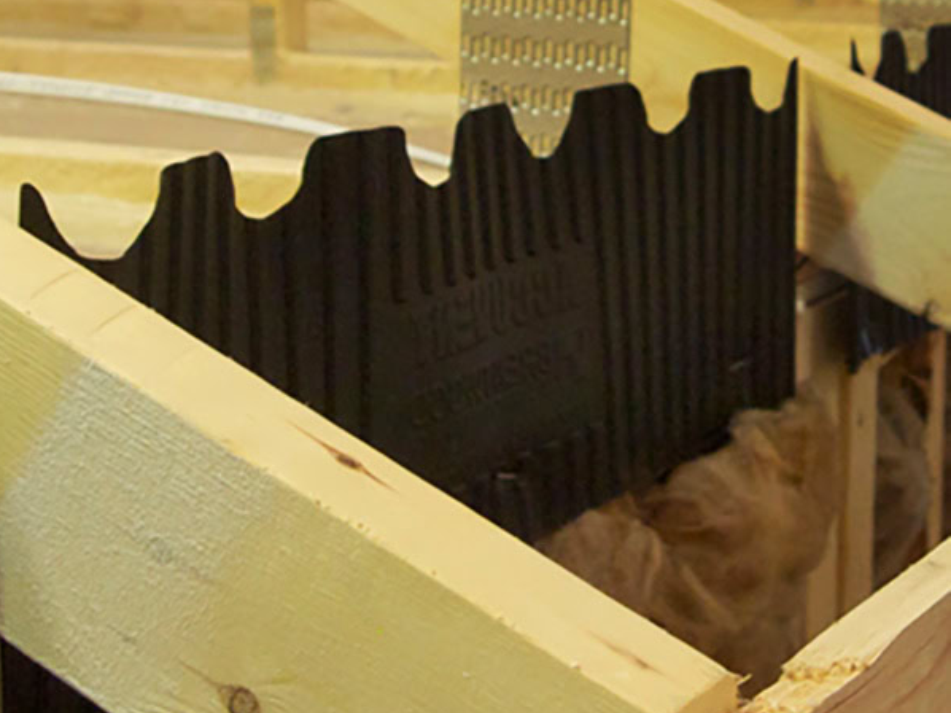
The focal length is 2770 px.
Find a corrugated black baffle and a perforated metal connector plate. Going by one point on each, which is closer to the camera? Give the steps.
Corrugated black baffle: at (495, 304), depth ≈ 150.9 cm
Perforated metal connector plate: at (541, 48), depth ≈ 171.9 cm
Depths: 150.9 < 171.9
Closer: corrugated black baffle
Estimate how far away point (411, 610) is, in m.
1.082
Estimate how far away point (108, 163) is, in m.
1.813
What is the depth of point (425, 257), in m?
1.459
